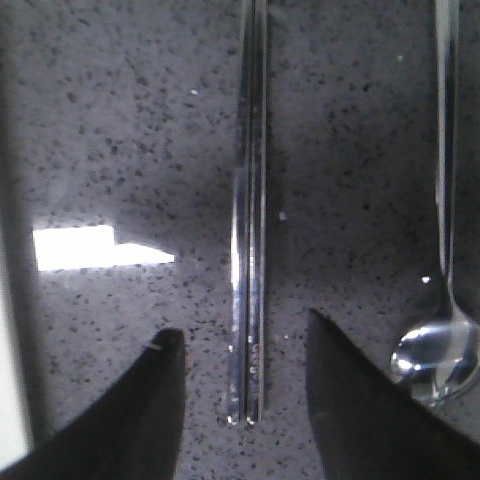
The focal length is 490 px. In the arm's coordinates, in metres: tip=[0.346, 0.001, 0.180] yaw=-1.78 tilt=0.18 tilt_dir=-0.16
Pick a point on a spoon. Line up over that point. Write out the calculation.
Spoon: at (440, 355)
Where the gripper would land: (250, 283)
Gap right in the image: about 0.072 m
Gap up in the image: about -0.030 m
Image right, in the arm's axes = (cos(yaw), sin(yaw)) = (cos(-1.78), sin(-1.78)) = (-0.208, -0.978)
Image up, in the arm's axes = (-sin(yaw), cos(yaw)) = (0.978, -0.208)
Move = gap right * image right + gap up * image up = 0.072 * (-0.208, -0.978) + (-0.030) * (0.978, -0.208) = (-0.044, -0.064) m
New position = tip + move = (0.346, 0.001) + (-0.044, -0.064) = (0.302, -0.063) m
Length of the move = sqrt((-0.044)^2 + (-0.064)^2) = 0.078 m
Lined up before moving (within 0.02 m)? 0.078 >= 0.02, so no
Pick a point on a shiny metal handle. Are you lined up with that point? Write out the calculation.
Shiny metal handle: at (445, 132)
Where the gripper would land: (250, 283)
Gap right in the image: about 0.068 m
Gap up in the image: about 0.053 m
Image right, in the arm's axes = (cos(yaw), sin(yaw)) = (cos(-1.78), sin(-1.78)) = (-0.208, -0.978)
Image up, in the arm's axes = (-sin(yaw), cos(yaw)) = (0.978, -0.208)
Move = gap right * image right + gap up * image up = 0.068 * (-0.208, -0.978) + 0.053 * (0.978, -0.208) = (0.038, -0.078) m
New position = tip + move = (0.346, 0.001) + (0.038, -0.078) = (0.384, -0.077) m
Length of the move = sqrt(0.038^2 + (-0.078)^2) = 0.087 m
Lined up (within 0.02 m)? 0.087 >= 0.02, so no
